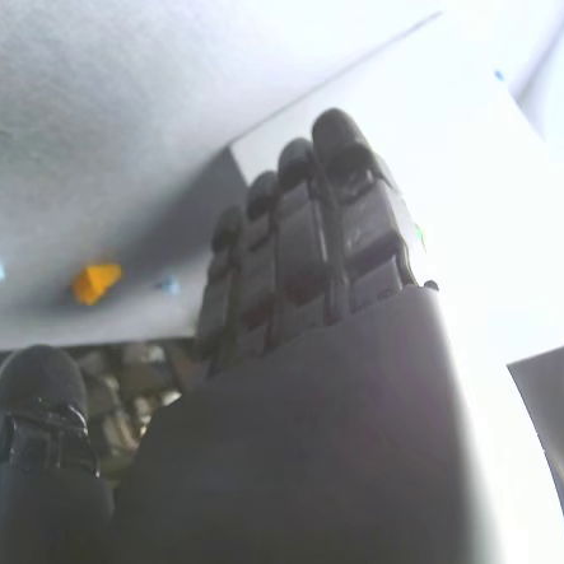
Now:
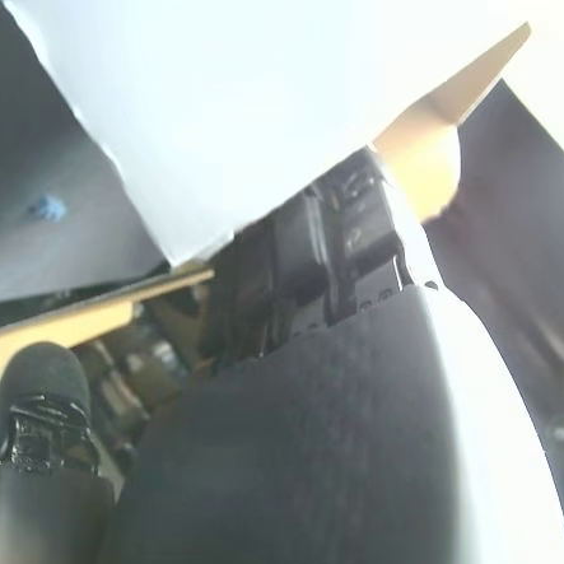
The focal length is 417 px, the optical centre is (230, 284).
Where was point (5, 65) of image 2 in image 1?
[202, 206]
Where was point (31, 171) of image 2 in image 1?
[173, 261]
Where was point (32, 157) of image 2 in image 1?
[181, 253]
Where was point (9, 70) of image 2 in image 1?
[202, 209]
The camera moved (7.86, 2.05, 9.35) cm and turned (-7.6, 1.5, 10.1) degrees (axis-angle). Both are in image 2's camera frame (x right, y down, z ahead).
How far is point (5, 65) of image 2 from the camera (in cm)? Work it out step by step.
Same point in image 1: (202, 206)
Lens distortion: small
Without the rotation = (202, 206) rotated by (7.6, -1.5, -10.1) degrees = (171, 154)
Disparity in x = 171 - 5 = 166 px
Pixels from centre = 171 - 230 = -59 px
Depth = (focal length * move right - pixels from centre * move ahead) / disparity = (417 * 7.86 - (-59) * 9.35) / 166 = (3277.62 - (-551.65)) / 166 = 3829.27 / 166 = 23.1 cm
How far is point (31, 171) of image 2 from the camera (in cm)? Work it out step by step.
Same point in image 1: (173, 261)
Lens distortion: small
Without the rotation = (173, 261) rotated by (7.6, -1.5, -10.1) degrees = (153, 216)
Disparity in x = 153 - 31 = 122 px
Pixels from centre = 153 - 230 = -77 px
Depth = (focal length * move right - pixels from centre * move ahead) / disparity = (417 * 7.86 - (-77) * 9.35) / 122 = (3277.62 - (-719.95)) / 122 = 3997.57 / 122 = 32.8 cm
